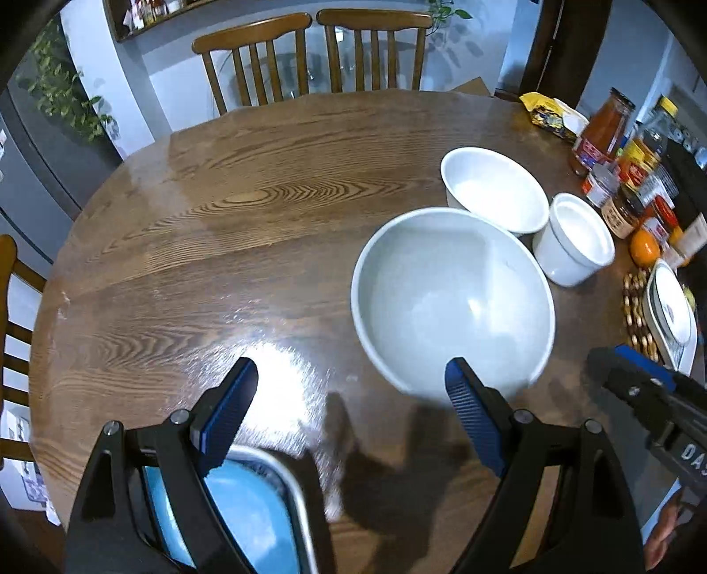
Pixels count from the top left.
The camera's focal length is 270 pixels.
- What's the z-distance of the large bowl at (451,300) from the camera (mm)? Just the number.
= 203
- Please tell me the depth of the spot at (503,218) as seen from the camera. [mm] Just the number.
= 245
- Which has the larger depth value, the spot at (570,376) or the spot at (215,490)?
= spot at (570,376)
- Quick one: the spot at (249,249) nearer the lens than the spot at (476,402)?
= no
